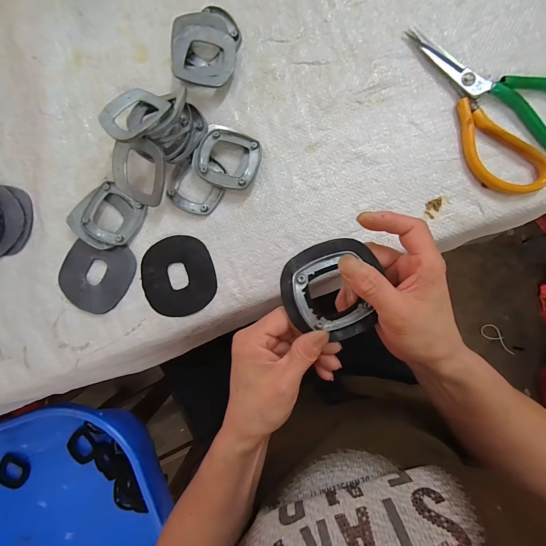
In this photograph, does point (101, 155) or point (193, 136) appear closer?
point (193, 136)

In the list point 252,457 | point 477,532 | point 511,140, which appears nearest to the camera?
point 477,532

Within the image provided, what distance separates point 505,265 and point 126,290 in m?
1.15

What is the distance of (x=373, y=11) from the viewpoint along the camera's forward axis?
282 mm

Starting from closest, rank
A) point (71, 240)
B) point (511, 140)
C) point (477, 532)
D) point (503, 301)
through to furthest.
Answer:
1. point (477, 532)
2. point (511, 140)
3. point (71, 240)
4. point (503, 301)

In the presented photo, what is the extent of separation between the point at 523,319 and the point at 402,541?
42.37 inches

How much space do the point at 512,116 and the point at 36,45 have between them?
49.7cm

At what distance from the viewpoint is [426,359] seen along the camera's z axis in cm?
20.0

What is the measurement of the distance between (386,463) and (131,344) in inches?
10.71

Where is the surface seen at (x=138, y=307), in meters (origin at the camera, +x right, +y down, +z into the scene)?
(-0.143, 0.037, 0.293)

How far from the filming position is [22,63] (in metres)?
0.31

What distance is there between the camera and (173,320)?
0.29m

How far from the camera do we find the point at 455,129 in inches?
10.69

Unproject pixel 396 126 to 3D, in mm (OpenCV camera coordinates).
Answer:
(124, -147, 278)

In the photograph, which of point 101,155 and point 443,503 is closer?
point 443,503

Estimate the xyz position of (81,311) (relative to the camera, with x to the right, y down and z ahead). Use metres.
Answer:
(-0.205, 0.041, 0.297)

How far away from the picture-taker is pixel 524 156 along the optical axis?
0.26 meters

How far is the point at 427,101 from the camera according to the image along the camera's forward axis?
27.5 centimetres

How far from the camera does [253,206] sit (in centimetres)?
28.9

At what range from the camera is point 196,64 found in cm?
29.0

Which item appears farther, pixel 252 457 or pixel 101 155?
pixel 101 155

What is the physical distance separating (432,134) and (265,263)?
0.21 metres

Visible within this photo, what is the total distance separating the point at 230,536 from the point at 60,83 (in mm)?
472
